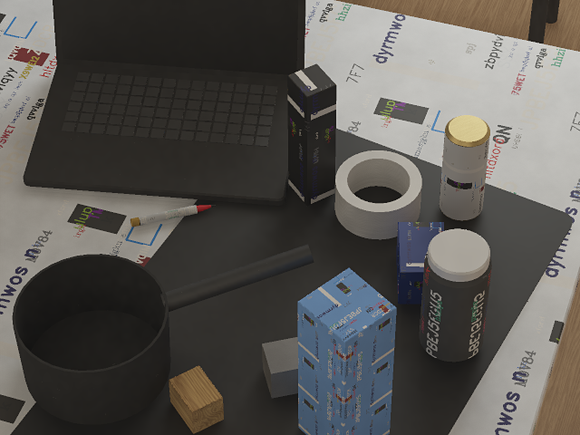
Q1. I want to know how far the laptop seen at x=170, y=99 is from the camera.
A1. Around 2.31 meters.

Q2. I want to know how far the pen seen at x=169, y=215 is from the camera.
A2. Around 2.17 meters.

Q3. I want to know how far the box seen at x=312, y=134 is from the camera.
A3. Around 2.11 meters.

